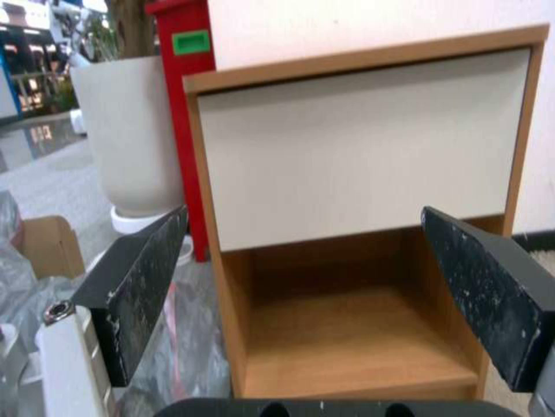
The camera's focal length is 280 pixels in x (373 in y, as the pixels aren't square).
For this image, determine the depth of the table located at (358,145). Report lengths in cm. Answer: Somewhere near 32.5 centimeters.
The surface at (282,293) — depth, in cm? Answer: Depth: 63.4 centimeters.
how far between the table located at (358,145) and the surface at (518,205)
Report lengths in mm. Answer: Close to 671 millimeters.
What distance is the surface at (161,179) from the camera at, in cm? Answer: That's 94.1 centimeters.
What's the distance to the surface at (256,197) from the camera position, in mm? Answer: 344 millimeters from the camera.
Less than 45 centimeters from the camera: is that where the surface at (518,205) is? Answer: No.
